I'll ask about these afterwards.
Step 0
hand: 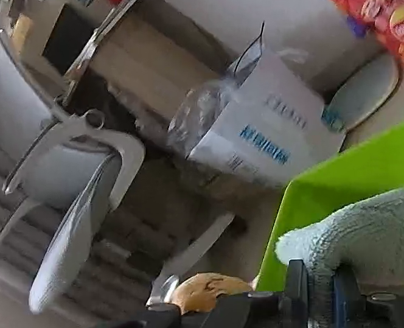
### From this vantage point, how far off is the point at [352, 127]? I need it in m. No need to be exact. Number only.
1.2

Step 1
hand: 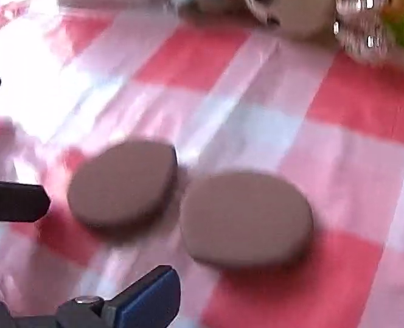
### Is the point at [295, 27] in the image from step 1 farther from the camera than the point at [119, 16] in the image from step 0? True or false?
False

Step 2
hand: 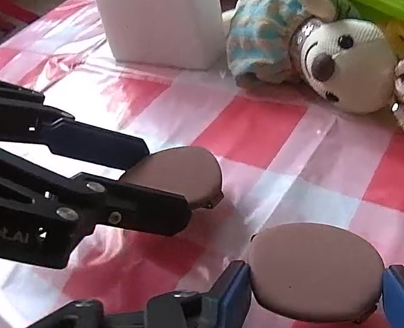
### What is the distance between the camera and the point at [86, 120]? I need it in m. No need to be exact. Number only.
0.3

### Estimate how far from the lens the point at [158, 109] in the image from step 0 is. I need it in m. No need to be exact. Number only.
1.3

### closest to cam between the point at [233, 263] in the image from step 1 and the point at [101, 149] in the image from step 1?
point at [233, 263] in the image from step 1

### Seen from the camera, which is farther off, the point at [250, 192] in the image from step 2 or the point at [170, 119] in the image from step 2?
point at [170, 119] in the image from step 2

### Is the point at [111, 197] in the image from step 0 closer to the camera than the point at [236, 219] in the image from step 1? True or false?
False

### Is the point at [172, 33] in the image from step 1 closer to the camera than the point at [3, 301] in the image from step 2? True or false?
False

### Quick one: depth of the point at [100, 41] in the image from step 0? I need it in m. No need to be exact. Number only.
1.2

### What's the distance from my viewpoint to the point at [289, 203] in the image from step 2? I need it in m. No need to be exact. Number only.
0.2

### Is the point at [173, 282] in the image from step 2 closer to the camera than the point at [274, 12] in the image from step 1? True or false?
True

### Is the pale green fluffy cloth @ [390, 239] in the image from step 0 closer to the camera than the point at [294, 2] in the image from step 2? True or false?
True

